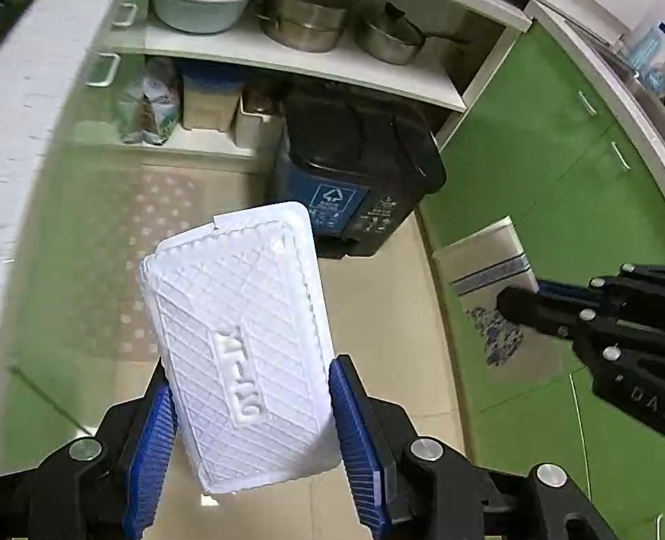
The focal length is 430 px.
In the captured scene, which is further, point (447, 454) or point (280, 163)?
point (280, 163)

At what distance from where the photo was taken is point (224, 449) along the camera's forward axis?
0.100 metres

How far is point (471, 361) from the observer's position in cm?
113.3

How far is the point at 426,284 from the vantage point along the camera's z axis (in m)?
1.326

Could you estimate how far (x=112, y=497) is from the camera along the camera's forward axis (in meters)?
0.062

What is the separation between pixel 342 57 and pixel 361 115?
0.193 m

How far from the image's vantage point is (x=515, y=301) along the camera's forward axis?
0.641 ft

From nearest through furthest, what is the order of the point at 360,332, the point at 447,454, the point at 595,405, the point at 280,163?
the point at 447,454, the point at 595,405, the point at 280,163, the point at 360,332

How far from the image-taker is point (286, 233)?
101 mm

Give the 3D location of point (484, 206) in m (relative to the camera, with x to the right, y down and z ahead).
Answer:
(0.421, -0.170, 1.115)

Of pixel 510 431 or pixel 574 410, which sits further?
pixel 510 431

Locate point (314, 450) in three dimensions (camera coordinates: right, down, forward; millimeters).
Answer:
(-3, 47, 105)

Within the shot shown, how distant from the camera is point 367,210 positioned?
3.527 feet

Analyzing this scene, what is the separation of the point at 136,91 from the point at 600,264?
40.29 inches

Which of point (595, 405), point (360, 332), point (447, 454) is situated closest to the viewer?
point (447, 454)

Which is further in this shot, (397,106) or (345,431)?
(397,106)

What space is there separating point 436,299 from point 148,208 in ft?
2.947

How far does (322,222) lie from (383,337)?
0.358 meters

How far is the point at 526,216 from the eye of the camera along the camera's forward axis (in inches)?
37.70

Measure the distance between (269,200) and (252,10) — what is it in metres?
0.541

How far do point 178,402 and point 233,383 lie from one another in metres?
0.015

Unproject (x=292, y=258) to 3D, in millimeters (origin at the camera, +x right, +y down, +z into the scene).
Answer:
(-9, -3, 101)

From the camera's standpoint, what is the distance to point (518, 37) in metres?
0.925
